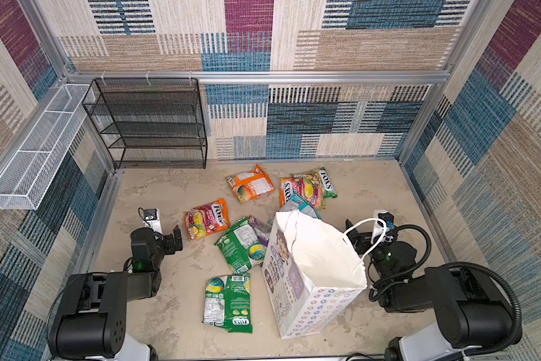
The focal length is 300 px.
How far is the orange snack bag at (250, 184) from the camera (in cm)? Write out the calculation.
Actual size: about 14.1 cm
Edges: (233, 191), (267, 176)
Size in the image = sqrt((267 - 233)^2 + (191 - 176)^2) = 37 px
Depth = focal length * actual size / size in the image = 300 * 14.1 / 37 = 114.3 cm
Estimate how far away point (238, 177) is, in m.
1.134
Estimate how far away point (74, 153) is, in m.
1.017
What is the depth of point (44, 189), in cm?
70.5
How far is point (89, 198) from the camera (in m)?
1.106
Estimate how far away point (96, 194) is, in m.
1.160
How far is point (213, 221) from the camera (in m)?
1.011
